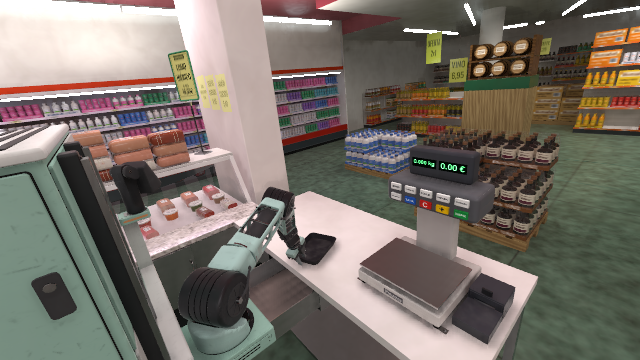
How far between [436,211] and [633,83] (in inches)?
307.40

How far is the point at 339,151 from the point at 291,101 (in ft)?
6.111

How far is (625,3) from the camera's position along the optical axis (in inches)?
290.33

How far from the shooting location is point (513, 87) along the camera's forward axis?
174.64 inches

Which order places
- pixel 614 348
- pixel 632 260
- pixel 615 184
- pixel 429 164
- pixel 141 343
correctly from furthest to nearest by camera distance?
pixel 615 184, pixel 632 260, pixel 614 348, pixel 429 164, pixel 141 343

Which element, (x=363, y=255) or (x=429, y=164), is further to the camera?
(x=363, y=255)

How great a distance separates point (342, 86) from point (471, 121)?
4036mm

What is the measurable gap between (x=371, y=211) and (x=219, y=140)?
2199mm

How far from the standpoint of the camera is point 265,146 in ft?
7.454

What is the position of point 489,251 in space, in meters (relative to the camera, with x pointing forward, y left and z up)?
(2.677, -1.700, -0.717)

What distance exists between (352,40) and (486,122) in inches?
222.61

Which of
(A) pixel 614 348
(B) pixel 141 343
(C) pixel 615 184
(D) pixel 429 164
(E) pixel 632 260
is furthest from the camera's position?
(C) pixel 615 184

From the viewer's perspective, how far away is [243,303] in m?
0.632

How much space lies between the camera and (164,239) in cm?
177.7

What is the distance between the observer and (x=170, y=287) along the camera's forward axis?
189.1 centimetres

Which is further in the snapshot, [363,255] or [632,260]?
[632,260]

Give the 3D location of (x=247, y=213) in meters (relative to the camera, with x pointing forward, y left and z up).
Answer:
(2.024, 0.550, -0.254)

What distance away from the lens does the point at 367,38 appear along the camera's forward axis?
8.801m

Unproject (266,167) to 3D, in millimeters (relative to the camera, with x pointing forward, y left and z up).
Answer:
(2319, 465, 109)

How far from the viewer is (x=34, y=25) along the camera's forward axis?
3883 millimetres

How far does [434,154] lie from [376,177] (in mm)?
3908

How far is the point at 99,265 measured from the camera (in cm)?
36.1

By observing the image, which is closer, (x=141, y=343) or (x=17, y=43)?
(x=141, y=343)
